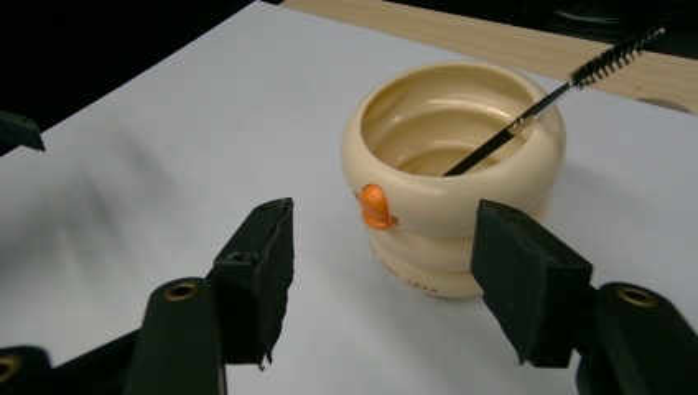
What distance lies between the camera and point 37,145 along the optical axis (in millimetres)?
266

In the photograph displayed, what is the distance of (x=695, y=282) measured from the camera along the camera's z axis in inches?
7.27

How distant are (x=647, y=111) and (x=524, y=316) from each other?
10.76 inches

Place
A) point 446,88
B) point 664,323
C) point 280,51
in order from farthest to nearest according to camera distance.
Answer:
point 280,51 → point 446,88 → point 664,323

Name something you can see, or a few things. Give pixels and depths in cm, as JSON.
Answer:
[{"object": "thin black bristle brush", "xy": [489, 147], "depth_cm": 16.0}, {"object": "small orange knob", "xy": [374, 204], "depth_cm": 15.4}, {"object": "cream ribbed cup", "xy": [451, 188], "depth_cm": 14.1}]

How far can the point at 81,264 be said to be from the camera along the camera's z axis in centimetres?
31.1

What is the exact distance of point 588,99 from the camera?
10.97 inches

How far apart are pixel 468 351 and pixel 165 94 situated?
18.00 inches

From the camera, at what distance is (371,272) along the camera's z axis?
0.233m

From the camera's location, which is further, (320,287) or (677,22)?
(677,22)

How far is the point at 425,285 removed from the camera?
199 millimetres

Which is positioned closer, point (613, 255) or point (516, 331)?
point (516, 331)

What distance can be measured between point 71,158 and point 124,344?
1.534 ft

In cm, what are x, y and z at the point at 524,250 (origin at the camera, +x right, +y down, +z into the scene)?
(3.7, 1.1, 7.5)

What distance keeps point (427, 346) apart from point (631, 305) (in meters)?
0.149

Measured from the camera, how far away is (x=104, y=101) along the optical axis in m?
0.498

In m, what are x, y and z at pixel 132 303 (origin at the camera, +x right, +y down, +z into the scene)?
(-0.164, 0.081, 0.270)

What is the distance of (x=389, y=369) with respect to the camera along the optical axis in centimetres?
19.5
